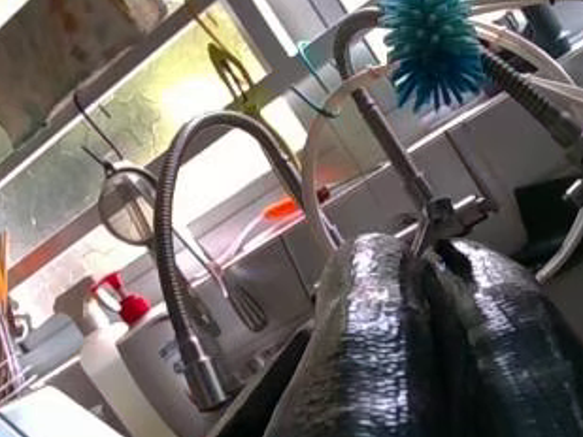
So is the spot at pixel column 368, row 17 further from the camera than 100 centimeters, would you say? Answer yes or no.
no
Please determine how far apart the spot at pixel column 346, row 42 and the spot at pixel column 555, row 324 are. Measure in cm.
56.0 centimeters
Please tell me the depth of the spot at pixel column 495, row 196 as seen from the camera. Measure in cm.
It's about 61.6 centimeters away.
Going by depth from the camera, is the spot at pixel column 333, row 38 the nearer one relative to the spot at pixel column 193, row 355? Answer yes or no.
no
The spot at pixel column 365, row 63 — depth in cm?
It's about 62.6 centimeters away.
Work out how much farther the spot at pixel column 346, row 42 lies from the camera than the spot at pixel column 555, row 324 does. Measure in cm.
Something like 53.8 centimeters.
